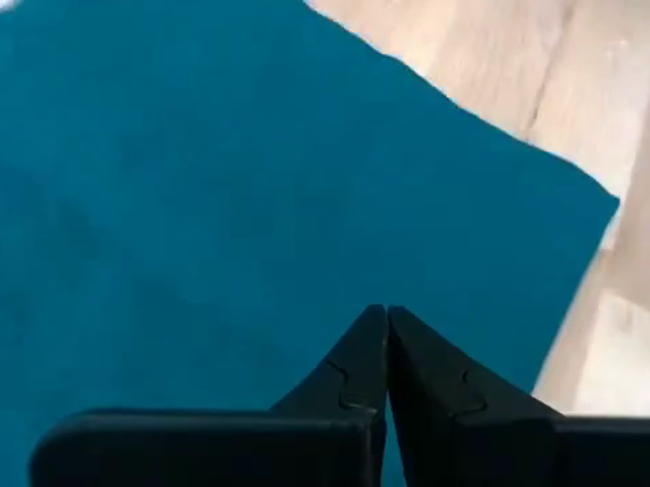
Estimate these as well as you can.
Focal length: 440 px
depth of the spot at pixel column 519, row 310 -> approximately 6.1 inches
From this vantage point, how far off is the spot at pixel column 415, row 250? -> approximately 6.3 inches
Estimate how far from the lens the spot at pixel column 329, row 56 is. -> approximately 7.5 inches
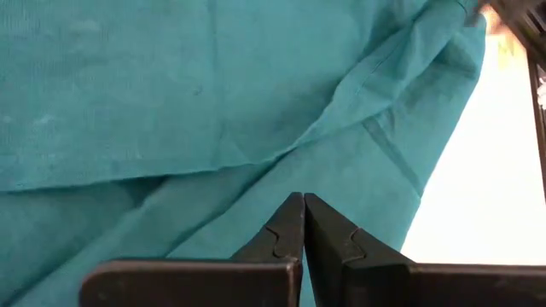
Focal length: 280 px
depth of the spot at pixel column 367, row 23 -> approximately 8.5 inches
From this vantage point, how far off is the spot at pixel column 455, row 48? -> approximately 9.6 inches
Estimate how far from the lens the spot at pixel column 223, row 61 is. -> approximately 5.9 inches
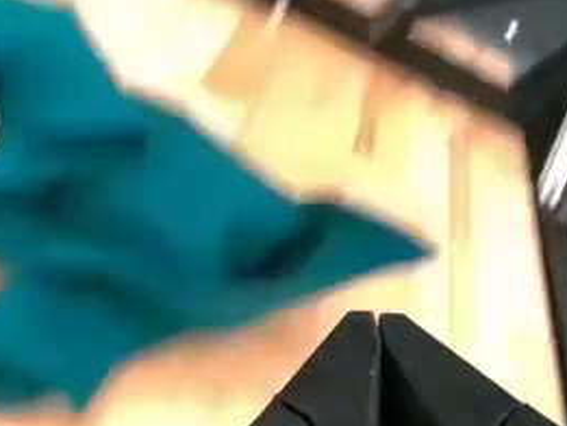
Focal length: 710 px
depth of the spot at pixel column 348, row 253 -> approximately 16.2 inches
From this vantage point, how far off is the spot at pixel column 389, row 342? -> approximately 3.6 inches
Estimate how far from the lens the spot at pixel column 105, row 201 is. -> approximately 15.5 inches
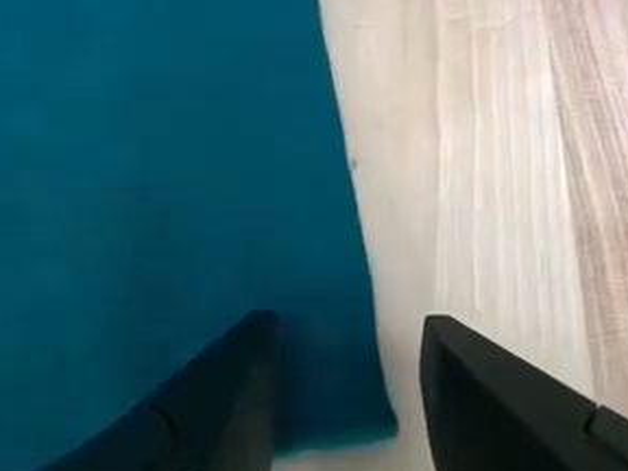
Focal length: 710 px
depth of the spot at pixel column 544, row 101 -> approximately 5.3 inches
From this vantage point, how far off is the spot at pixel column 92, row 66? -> approximately 4.7 inches
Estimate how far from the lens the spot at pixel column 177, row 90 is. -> approximately 4.8 inches
